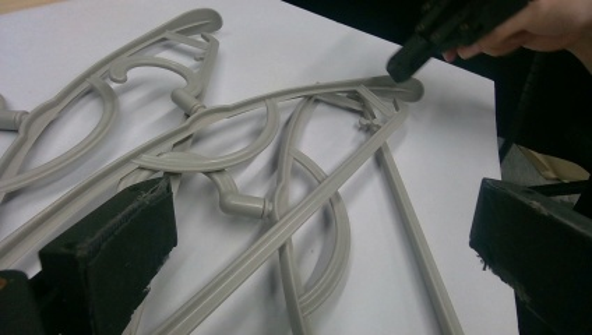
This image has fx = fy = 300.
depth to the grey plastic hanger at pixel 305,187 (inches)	8.6
